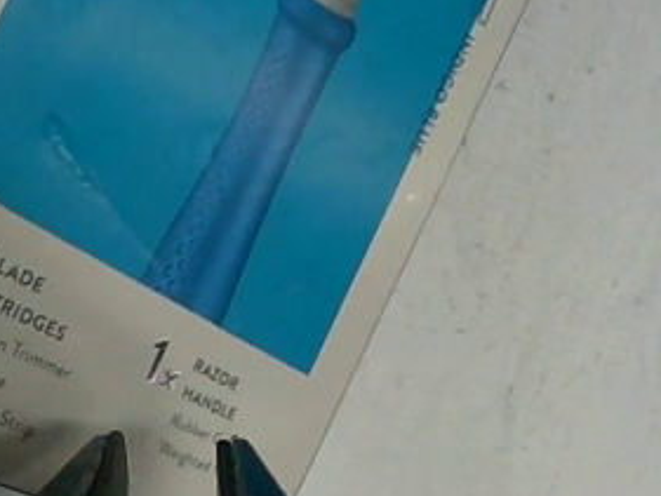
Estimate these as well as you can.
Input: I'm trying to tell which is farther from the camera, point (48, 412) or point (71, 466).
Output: point (48, 412)
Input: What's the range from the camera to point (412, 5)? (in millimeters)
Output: 189
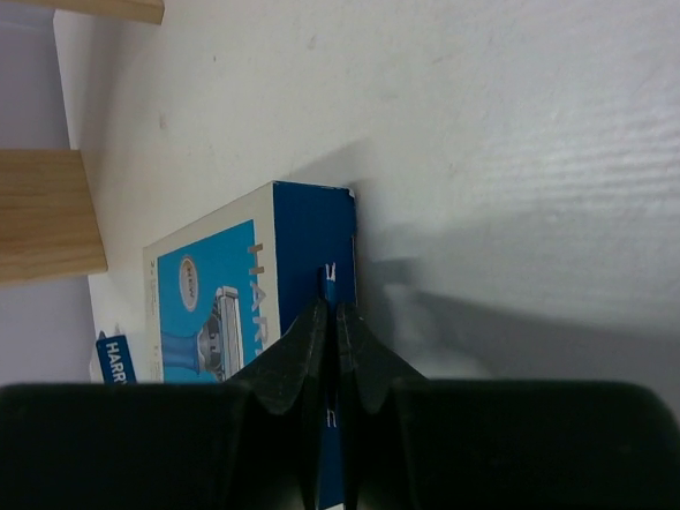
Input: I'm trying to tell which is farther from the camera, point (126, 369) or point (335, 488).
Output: point (126, 369)
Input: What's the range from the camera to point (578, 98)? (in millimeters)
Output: 105
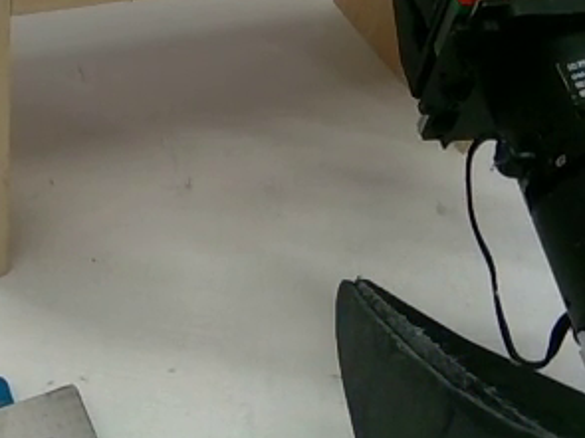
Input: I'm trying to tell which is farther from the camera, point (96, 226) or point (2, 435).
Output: point (96, 226)
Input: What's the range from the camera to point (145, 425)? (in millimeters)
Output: 429
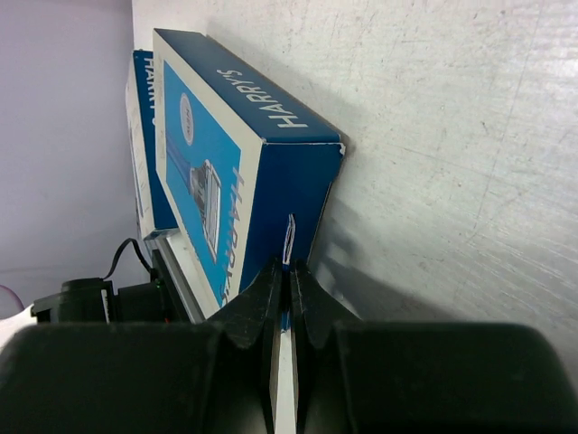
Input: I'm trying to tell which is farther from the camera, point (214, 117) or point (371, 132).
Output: point (214, 117)
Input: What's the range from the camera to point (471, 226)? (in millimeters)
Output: 94
